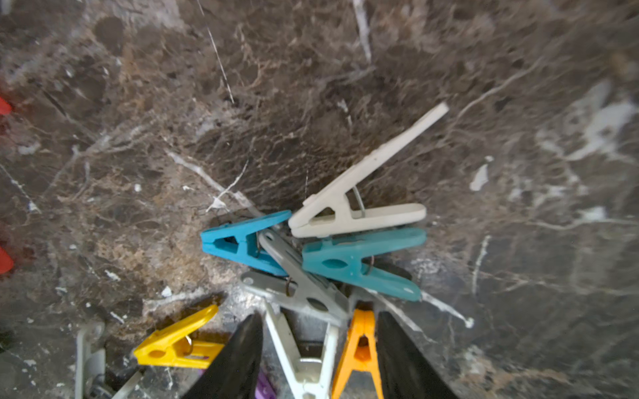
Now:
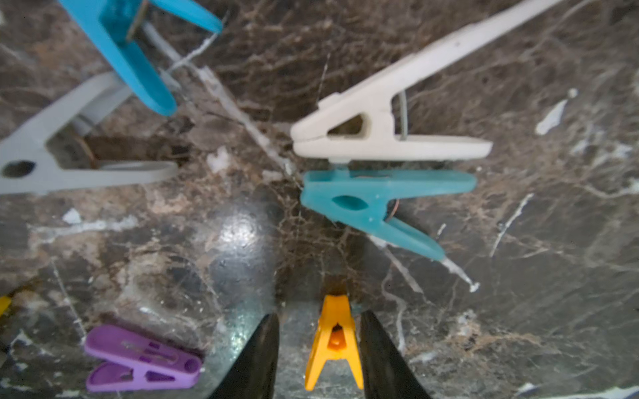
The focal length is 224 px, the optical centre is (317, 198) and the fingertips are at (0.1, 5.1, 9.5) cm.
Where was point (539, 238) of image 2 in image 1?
[514, 272]
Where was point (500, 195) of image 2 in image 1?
[460, 240]
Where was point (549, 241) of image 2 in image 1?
[526, 274]
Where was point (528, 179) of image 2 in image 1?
[481, 224]
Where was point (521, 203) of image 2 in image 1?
[482, 244]
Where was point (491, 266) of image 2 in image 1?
[478, 302]
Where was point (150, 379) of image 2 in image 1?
out of view
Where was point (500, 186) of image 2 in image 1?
[457, 233]
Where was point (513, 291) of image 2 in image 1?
[511, 324]
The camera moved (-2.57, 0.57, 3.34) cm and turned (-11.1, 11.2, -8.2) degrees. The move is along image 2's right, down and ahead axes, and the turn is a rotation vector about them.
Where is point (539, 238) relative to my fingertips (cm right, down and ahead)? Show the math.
In image 1: (514, 272)
Lens distortion: small
Without the rotation = (514, 272) rotated by (11.1, -11.2, 8.2) degrees = (433, 240)
Shift in x = 433 - 539 = -106 px
Pixels from centre = 433 - 317 = 116 px
Depth = (focal length * move right - pixels from centre * move ahead) / shift = (224 * (-2.57) - 116 * 3.34) / (-106) = (-575.68 - 387.44) / (-106) = -963.12 / (-106) = 9.1 cm
Right of the camera = (x - centre x) * depth / focal length = (539 - 317) * 9.1 / 224 = 9.0 cm
Down from the camera = (y - centre y) * depth / focal length = (238 - 198) * 9.1 / 224 = 1.6 cm
Offset = (right, down, depth) - fingertips = (9.0, 1.6, 9.1) - (0.1, 5.1, 9.5) = (8.9, -3.5, -0.4) cm
Would the fingertips close on that exact spot? no
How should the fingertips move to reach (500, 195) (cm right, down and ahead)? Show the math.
In image 1: (460, 240)
Lens distortion: small
Without the rotation = (460, 240) rotated by (11.1, -11.2, 8.2) degrees = (399, 209)
Shift in x = 399 - 500 = -101 px
Pixels from centre = 399 - 317 = 82 px
Depth = (focal length * move right - pixels from centre * move ahead) / shift = (224 * (-2.57) - 82 * 3.34) / (-101) = (-575.68 - 273.88) / (-101) = -849.56 / (-101) = 8.4 cm
Right of the camera = (x - centre x) * depth / focal length = (500 - 317) * 8.4 / 224 = 6.9 cm
Down from the camera = (y - centre y) * depth / focal length = (195 - 198) * 8.4 / 224 = -0.1 cm
Offset = (right, down, depth) - fingertips = (6.9, -0.1, 8.4) - (0.1, 5.1, 9.5) = (6.8, -5.2, -1.1) cm
Would the fingertips close on that exact spot? no
